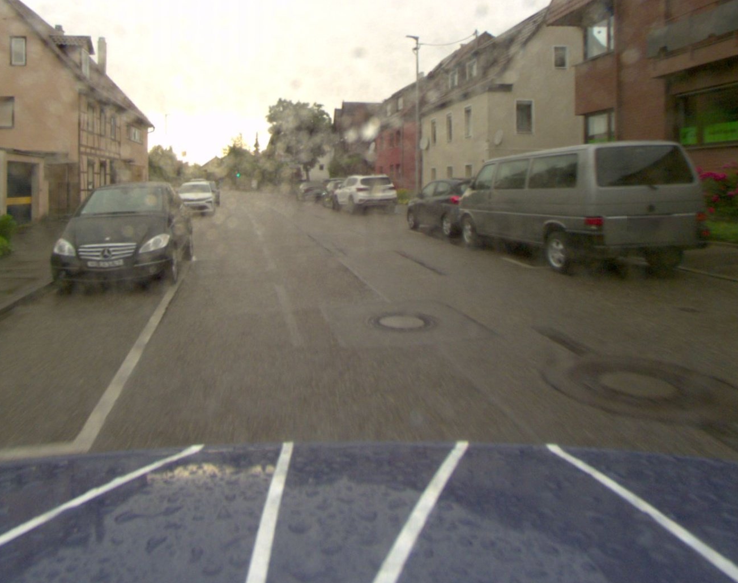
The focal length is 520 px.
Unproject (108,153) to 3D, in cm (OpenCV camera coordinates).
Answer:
(-1361, -698, 2439)

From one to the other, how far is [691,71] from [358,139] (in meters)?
43.6

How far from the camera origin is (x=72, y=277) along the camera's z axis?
6.66m

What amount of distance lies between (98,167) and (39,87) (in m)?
4.57

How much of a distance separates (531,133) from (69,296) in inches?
834

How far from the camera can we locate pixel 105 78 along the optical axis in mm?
28652

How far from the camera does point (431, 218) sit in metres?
13.8

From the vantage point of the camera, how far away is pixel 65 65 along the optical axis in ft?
63.4

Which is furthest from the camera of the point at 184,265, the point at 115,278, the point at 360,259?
the point at 360,259

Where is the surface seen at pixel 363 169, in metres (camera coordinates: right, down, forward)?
(-0.69, -11.25, 47.04)

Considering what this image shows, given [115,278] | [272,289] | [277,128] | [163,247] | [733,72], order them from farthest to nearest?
[277,128] > [733,72] > [272,289] > [163,247] > [115,278]

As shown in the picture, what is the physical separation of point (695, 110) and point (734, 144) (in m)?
1.90

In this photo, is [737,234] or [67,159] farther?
[67,159]

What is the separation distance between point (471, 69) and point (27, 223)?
21.4 m

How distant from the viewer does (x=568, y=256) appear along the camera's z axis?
799 cm

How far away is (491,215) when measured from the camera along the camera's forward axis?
10198 mm

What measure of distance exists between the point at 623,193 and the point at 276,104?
49532 millimetres

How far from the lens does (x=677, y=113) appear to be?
1350 cm

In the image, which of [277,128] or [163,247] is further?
[277,128]

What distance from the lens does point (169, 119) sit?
45841 millimetres

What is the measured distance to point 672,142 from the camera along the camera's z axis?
13613 millimetres

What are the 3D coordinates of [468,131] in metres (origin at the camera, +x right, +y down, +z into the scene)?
(4.70, -7.80, 25.10)

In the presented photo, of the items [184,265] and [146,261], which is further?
[184,265]
